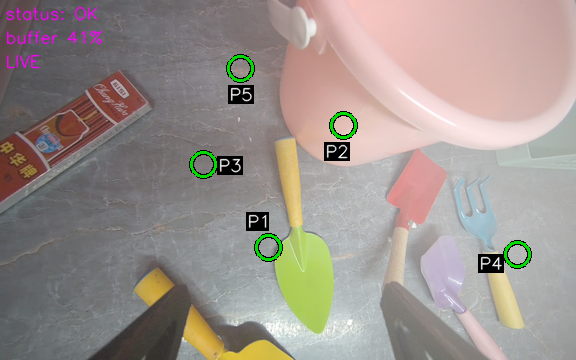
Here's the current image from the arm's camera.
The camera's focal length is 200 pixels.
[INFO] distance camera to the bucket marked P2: 16 cm
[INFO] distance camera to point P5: 28 cm
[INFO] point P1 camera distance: 25 cm
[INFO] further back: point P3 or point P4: point P4
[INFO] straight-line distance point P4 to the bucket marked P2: 42 cm
